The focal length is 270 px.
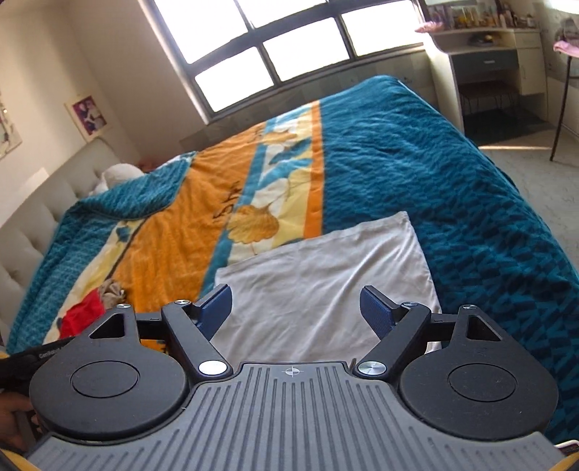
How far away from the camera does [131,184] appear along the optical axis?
1.441 metres

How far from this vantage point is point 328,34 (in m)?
1.728

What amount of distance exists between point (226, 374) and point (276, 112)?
2.231 m

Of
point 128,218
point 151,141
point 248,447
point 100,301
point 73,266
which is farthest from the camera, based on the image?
point 151,141

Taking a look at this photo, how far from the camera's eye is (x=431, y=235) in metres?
0.458

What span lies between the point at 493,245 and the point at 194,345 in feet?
1.523

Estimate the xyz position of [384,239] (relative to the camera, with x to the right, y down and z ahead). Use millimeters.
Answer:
(173, 19, 506)

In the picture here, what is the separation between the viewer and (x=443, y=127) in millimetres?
676

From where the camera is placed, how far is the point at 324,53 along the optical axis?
6.048 ft

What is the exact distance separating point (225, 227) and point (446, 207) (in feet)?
2.014

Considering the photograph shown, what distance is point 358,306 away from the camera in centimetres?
42.5

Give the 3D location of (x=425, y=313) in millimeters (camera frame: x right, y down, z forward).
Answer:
(45, 29, 83)

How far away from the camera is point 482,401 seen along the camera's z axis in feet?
0.127

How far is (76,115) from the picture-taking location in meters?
1.621

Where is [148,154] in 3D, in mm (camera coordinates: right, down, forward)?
(-1488, -754, 2365)

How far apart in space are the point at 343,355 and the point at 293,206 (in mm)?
445

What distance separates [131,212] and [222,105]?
1.371 metres

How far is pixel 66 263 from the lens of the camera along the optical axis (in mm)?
1023

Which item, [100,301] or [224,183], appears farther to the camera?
[224,183]

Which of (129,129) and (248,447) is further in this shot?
(129,129)

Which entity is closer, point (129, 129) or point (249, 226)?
point (249, 226)

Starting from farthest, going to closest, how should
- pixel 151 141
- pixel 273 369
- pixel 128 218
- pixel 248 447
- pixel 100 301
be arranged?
pixel 151 141 > pixel 128 218 > pixel 100 301 > pixel 273 369 > pixel 248 447

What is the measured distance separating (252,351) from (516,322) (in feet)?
1.414
